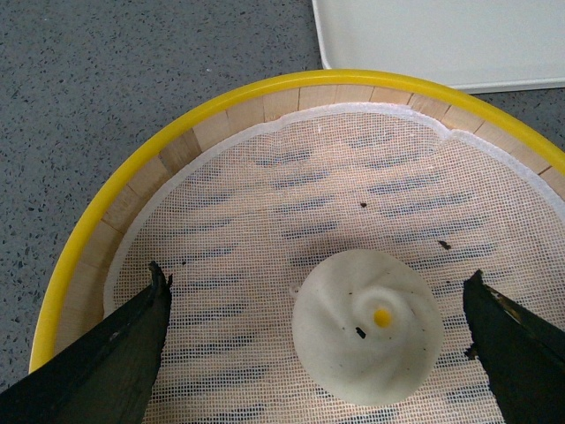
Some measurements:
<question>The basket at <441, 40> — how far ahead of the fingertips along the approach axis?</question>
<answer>Estimated 205 millimeters.</answer>
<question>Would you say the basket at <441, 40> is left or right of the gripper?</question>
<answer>The answer is right.</answer>
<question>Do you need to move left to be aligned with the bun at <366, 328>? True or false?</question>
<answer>false</answer>
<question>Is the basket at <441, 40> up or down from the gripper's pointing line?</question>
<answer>Move the gripper up.</answer>
